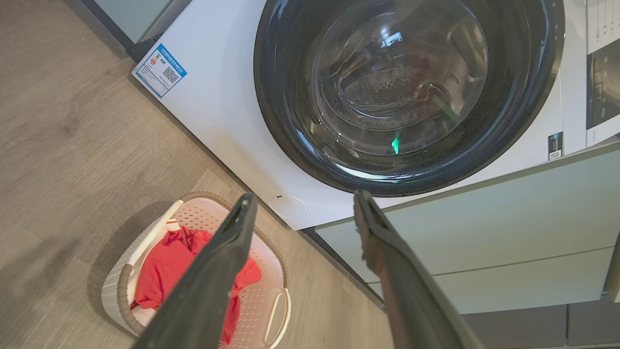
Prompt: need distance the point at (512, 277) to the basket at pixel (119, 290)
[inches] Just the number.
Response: 44.1

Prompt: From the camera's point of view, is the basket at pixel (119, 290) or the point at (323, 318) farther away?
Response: point at (323, 318)

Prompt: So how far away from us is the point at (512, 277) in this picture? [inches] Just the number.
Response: 33.2

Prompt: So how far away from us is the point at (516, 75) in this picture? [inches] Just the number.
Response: 14.8

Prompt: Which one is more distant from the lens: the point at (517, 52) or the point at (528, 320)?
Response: point at (528, 320)

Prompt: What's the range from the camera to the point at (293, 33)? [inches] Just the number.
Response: 14.7

